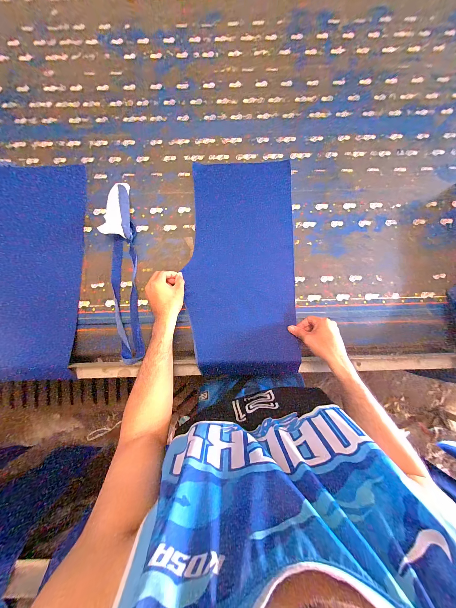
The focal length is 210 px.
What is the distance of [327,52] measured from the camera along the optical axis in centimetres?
63.7

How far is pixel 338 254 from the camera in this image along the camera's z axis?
0.57 metres

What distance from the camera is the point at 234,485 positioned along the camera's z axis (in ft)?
0.77

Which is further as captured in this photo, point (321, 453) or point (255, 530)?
point (321, 453)

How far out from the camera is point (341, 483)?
0.22m

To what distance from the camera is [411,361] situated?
53.6 cm

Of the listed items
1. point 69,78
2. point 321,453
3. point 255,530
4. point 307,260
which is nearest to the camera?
point 255,530

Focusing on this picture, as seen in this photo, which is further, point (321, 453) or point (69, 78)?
point (69, 78)

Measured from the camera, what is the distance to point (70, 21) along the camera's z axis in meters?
0.66

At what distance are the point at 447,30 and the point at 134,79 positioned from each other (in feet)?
3.19

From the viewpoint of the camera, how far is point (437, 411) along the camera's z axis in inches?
57.23

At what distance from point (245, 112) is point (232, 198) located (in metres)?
0.27

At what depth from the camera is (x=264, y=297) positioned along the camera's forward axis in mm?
579

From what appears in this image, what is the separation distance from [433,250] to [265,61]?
744mm

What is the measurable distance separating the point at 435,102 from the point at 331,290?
2.213 ft

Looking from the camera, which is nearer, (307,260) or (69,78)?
(307,260)

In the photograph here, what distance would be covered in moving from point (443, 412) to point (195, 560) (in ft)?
6.54

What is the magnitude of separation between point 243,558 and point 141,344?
445 mm

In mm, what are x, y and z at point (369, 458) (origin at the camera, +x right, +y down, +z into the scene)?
(162, 177, 238)

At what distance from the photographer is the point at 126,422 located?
0.38m

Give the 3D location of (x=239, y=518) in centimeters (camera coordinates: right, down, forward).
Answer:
(1.1, 20.6, 20.0)

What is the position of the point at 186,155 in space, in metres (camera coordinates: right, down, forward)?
(-0.119, -0.425, 0.593)

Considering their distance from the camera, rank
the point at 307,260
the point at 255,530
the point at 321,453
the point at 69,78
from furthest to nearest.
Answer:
the point at 69,78 > the point at 307,260 > the point at 321,453 > the point at 255,530
